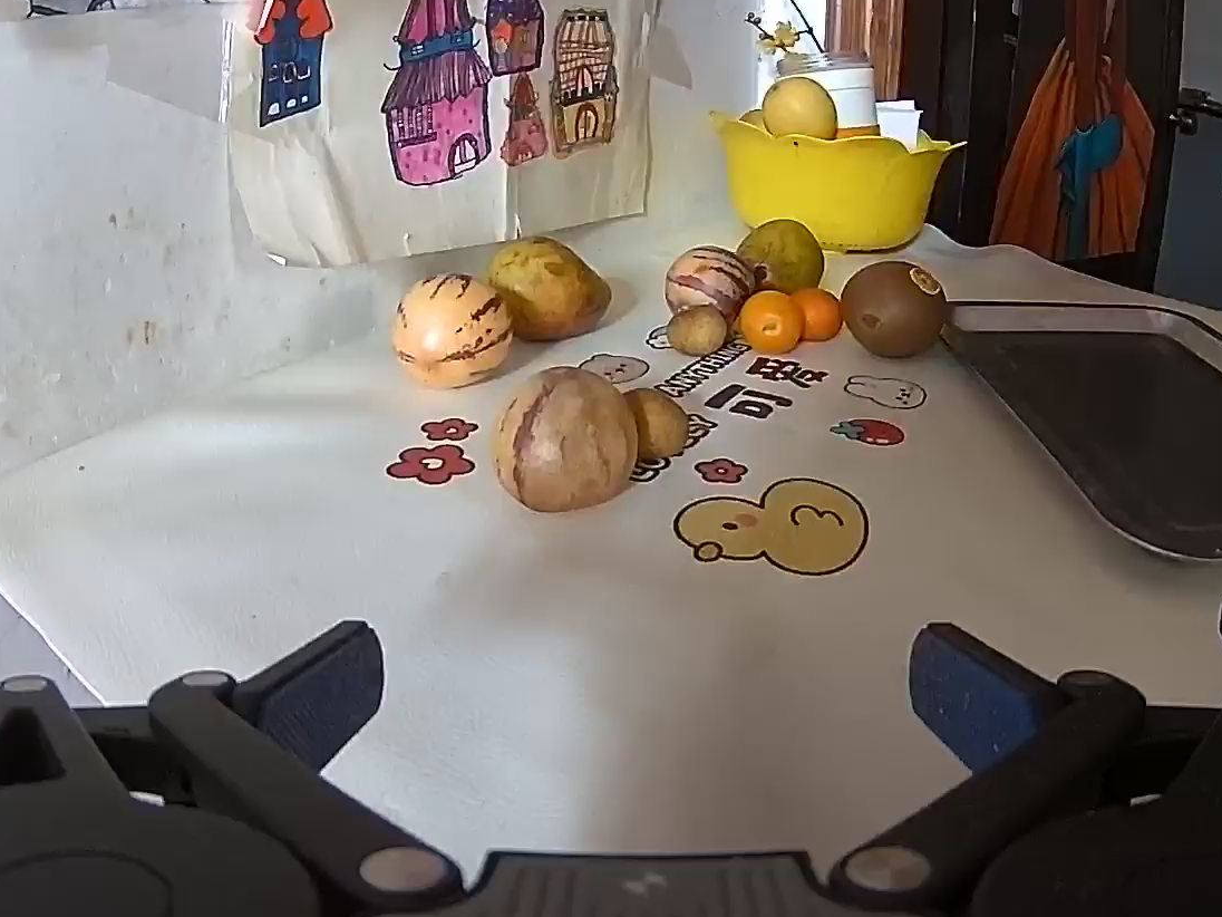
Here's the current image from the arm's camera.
Numbering the items starting from the image's left edge, which gets number 1, the kiwi or the large striped melon-like fruit near 565,438? the large striped melon-like fruit
An arrow drawn on the photo from the kiwi to the large striped melon-like fruit near 565,438 points which way horizontally, left or right? left
If the two vertical halves of the frame changed places, would the part of the yellow bowl near 822,191 be found to the right of the centre line? no
If depth is the z coordinate along the optical axis, pointing away from the lens, is the depth of the kiwi lower than that of the large striped melon-like fruit near 565,438? no
